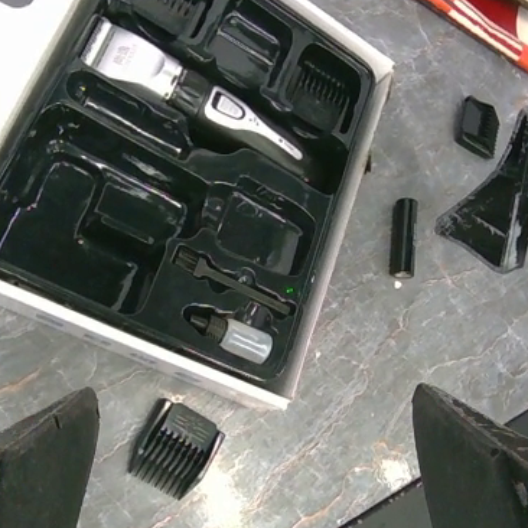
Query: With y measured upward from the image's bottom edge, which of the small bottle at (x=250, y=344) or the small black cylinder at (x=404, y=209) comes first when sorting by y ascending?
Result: The small bottle
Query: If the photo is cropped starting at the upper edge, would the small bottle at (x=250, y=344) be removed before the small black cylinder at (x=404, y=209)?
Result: No
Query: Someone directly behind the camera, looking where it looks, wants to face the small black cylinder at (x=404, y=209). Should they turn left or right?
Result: Right
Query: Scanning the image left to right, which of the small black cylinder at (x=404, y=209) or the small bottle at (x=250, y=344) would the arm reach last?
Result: The small black cylinder
